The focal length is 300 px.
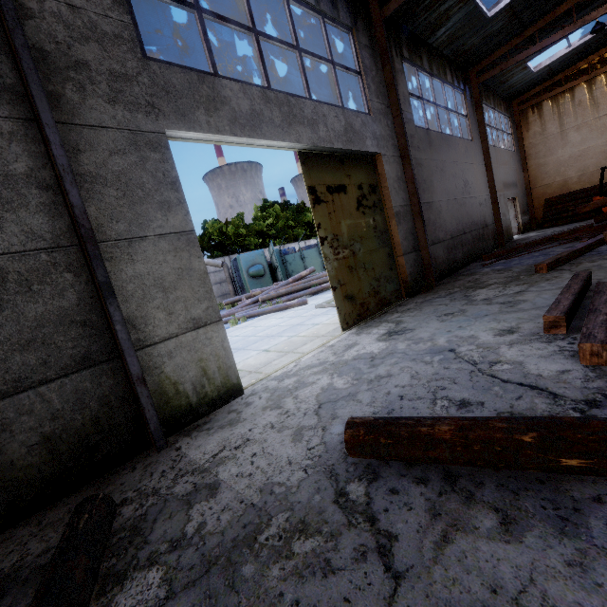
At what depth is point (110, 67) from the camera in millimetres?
3727

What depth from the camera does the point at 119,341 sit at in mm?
3350

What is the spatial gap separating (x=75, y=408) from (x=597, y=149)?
25.1 metres

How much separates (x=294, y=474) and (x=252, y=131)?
16.7ft

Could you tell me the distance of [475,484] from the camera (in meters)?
2.01

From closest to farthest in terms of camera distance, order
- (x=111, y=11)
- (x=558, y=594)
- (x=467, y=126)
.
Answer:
1. (x=558, y=594)
2. (x=111, y=11)
3. (x=467, y=126)

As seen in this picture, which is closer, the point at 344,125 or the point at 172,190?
the point at 172,190

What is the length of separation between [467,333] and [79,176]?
18.2 feet

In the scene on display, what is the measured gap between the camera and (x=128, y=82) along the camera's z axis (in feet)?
12.6

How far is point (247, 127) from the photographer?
199 inches

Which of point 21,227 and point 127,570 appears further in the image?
point 21,227

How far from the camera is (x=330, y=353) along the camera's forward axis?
5473 millimetres

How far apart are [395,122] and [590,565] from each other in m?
9.43

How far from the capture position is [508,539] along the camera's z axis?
162 cm

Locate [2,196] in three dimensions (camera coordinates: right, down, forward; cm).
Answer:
(-296, -105, 299)

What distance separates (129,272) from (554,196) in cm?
2240

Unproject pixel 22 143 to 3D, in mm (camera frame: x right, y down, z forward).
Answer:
(-2888, -1641, 3117)

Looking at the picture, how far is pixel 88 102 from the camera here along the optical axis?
3.54 m

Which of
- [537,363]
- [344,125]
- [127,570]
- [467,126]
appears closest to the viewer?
[127,570]

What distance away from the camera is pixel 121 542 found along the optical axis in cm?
231

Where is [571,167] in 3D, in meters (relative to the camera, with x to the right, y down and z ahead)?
(15.68, -7.97, 17.77)

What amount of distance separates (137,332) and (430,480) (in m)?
3.43

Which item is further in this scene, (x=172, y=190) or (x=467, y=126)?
(x=467, y=126)
